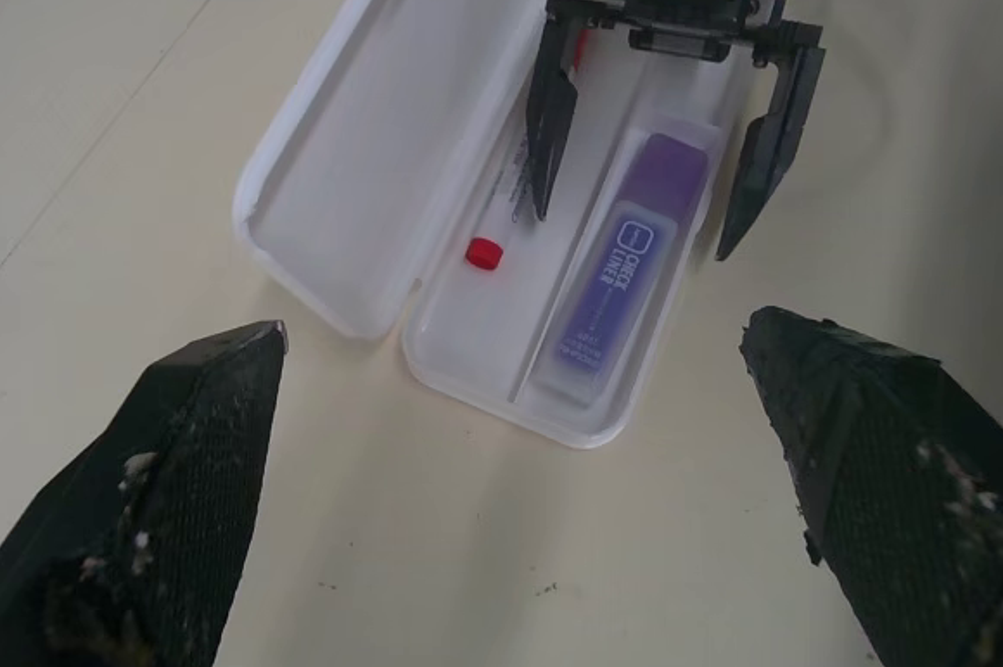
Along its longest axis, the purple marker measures 11 cm.
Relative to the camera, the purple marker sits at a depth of 26 cm.
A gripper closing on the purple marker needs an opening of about 3 cm.
